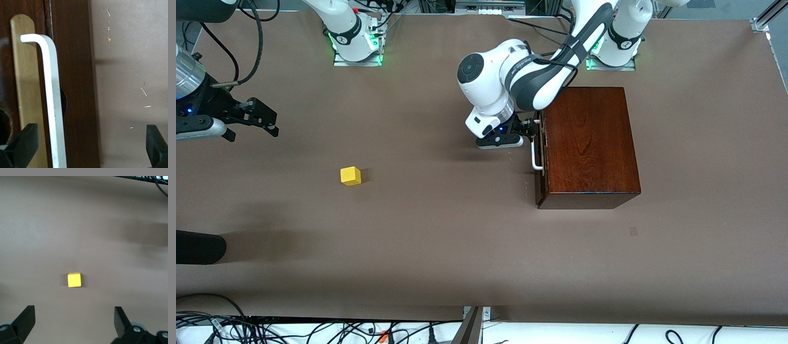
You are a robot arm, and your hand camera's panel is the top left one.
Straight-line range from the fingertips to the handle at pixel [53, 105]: 4 cm.
